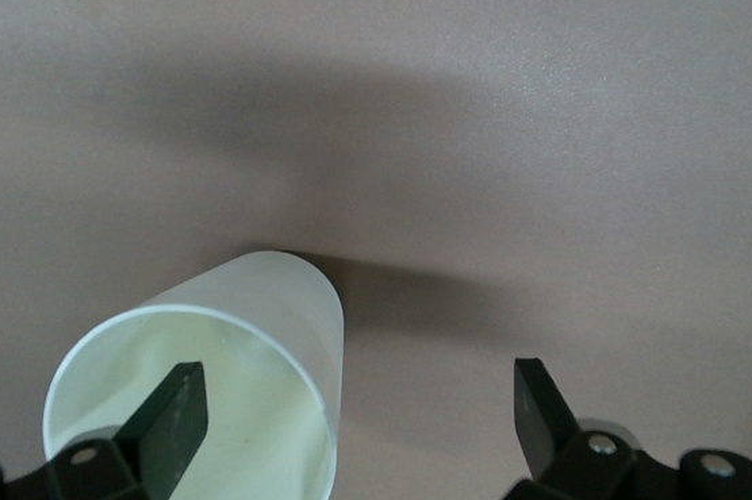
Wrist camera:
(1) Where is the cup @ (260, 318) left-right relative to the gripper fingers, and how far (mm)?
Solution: About 24 mm left, I think.
